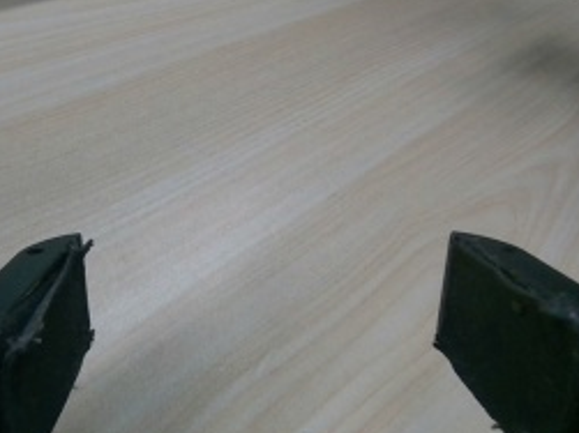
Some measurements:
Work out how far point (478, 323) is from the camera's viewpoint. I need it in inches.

3.5

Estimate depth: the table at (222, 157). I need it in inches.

7.2

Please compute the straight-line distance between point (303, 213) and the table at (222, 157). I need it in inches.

1.4

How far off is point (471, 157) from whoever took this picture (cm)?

24.1

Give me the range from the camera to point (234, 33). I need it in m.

0.228

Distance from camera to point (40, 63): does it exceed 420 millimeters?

nope

